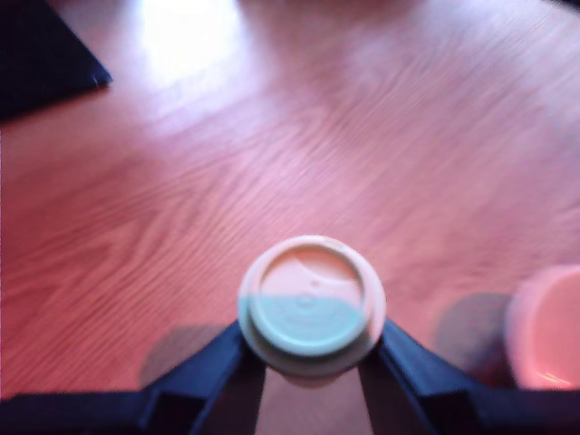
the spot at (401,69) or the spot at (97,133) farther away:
The spot at (401,69).
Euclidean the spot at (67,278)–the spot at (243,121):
0.16 m.
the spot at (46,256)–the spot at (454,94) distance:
0.32 m.
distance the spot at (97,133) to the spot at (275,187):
0.13 m.
